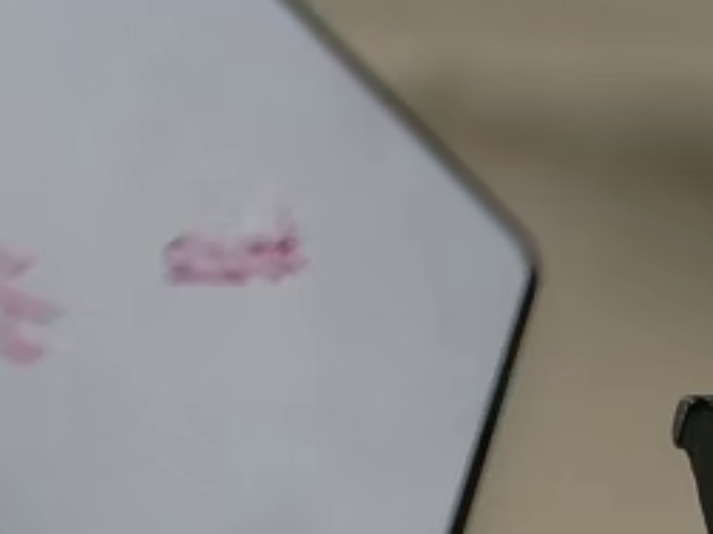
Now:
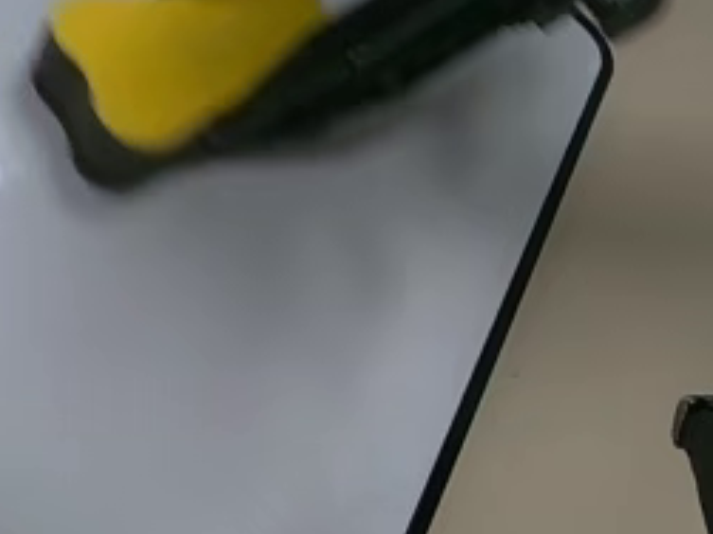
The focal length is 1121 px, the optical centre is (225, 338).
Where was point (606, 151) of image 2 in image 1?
[555, 371]
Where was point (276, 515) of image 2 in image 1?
out of view
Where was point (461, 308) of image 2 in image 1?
out of view
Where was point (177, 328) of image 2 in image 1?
out of view
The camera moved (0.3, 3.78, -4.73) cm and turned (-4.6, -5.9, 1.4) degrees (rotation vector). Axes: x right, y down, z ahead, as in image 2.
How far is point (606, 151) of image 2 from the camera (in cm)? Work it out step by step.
In image 1: (555, 371)
Lens distortion: small
Corrected for the turn = (555, 371) rotated by (4.6, 5.9, -1.4) degrees = (685, 271)
Shift in y = 271 - 151 = 120 px
Pixels from centre = 271 - 338 = -67 px
Depth = (focal length · move down - pixels from centre · move ahead) / shift = (1121 · 3.78 - (-67) · (-4.73)) / 120 = (4237.38 - 316.91) / 120 = 3920.47 / 120 = 32.7 cm
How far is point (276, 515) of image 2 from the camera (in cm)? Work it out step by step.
In image 1: out of view, so can't triangulate
Estimated depth ≈ 21.9 cm
